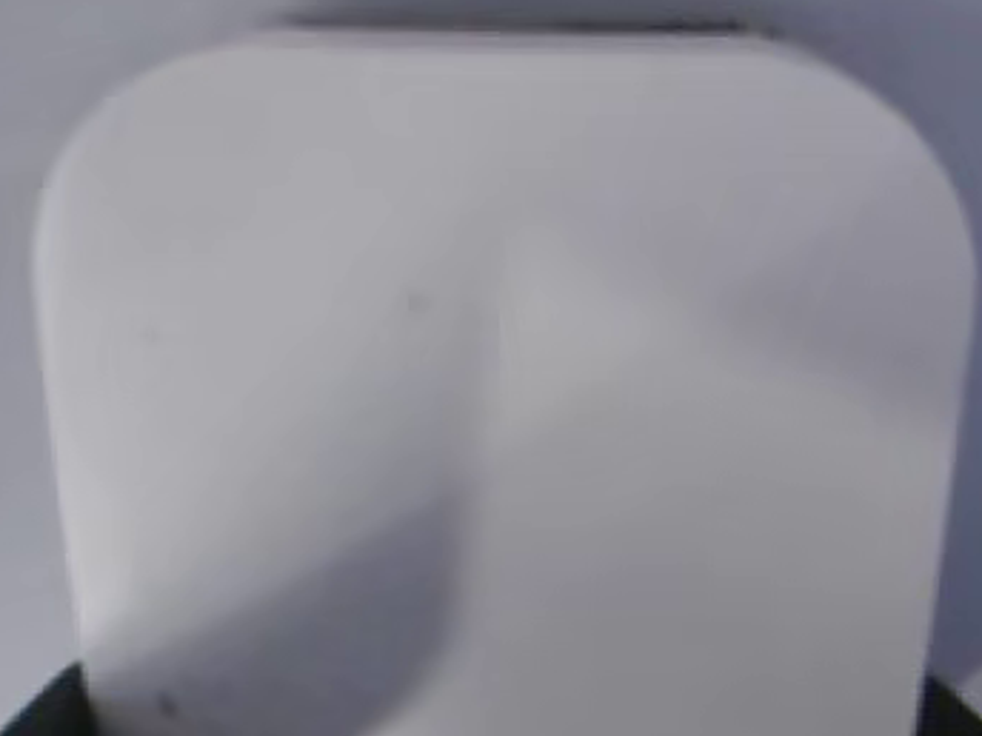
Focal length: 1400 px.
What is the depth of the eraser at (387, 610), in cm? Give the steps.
Physical span ≈ 6.5 cm
Edge pixels: (75, 610), (932, 610)
Apparent span = 932 − 75 = 857 px
Depth = focal length × physical span ÷ apparent span = 1400 × 6.5 ÷ 857 = 10.6 cm
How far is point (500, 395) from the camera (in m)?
0.101
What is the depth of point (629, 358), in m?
0.099
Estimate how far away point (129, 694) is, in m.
0.106
